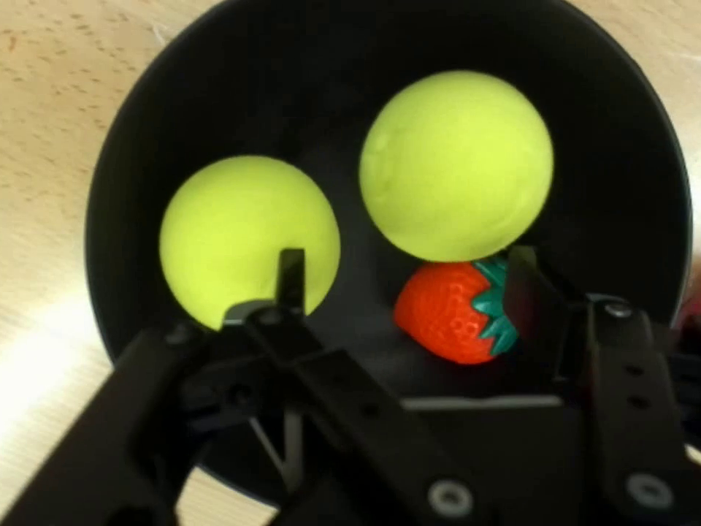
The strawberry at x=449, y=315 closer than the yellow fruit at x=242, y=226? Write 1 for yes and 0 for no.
0
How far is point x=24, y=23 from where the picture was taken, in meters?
Approximately 0.189 meters
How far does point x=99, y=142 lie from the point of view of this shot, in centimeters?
Approximately 19.9 centimeters
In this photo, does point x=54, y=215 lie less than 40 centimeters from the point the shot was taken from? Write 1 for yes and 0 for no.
1
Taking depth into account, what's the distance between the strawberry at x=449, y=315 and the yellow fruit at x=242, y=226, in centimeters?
Approximately 8.3 centimeters
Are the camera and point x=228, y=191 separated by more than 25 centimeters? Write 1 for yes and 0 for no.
0
